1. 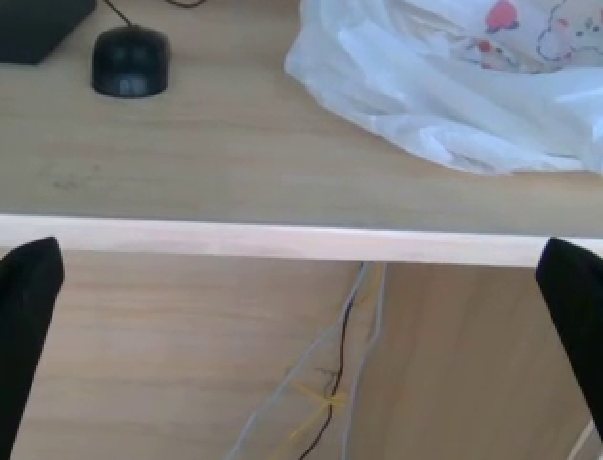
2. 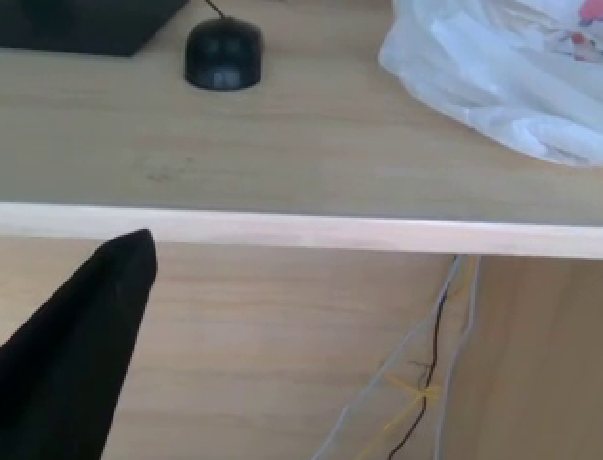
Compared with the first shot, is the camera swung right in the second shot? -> no
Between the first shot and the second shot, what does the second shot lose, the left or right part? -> right
